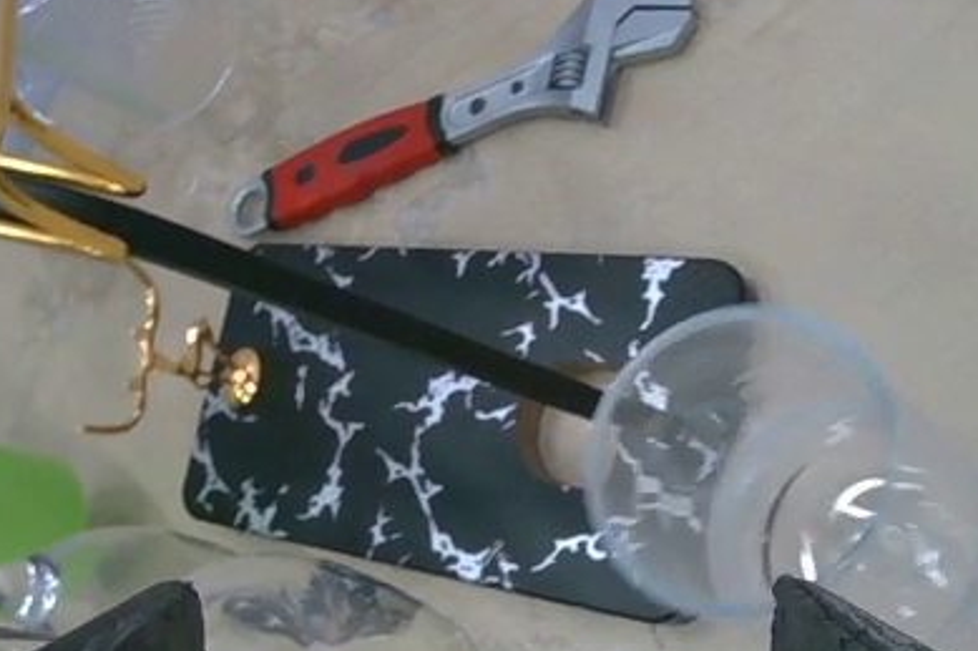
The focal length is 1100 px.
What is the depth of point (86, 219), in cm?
23.8
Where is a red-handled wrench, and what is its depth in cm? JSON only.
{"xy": [634, 18], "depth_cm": 46.7}
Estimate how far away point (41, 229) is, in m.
0.230
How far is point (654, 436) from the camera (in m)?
0.412
